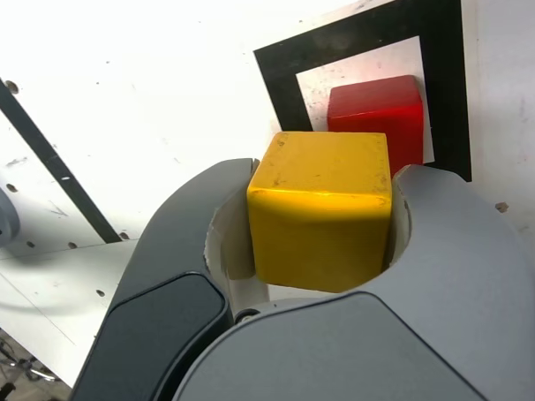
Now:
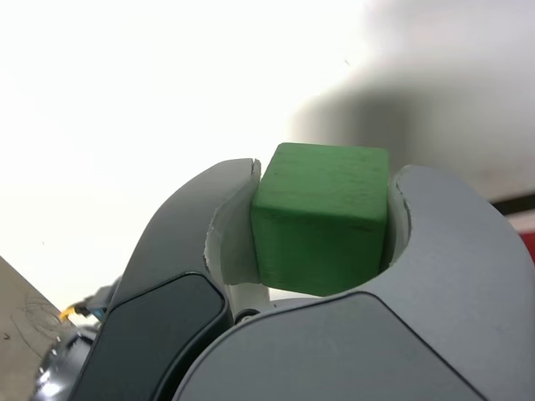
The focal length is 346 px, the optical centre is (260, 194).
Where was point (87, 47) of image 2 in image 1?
out of view
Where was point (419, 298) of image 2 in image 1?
on the gripper
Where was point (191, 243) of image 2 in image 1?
on the gripper
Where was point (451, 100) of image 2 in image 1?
out of view
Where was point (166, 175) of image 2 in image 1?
out of view
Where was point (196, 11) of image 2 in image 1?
out of view
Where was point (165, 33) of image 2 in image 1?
out of view
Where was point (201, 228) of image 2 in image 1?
on the gripper
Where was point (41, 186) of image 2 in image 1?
out of view
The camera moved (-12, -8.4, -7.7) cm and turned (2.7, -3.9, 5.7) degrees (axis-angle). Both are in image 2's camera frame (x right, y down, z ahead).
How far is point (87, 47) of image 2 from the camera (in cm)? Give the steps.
Same point in image 1: out of view, so can't triangulate
Depth by eye ≈ 24.4 cm
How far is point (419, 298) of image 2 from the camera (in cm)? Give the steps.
Same point in image 1: it moves with the camera, so can't triangulate
Depth by eye ≈ 5.9 cm
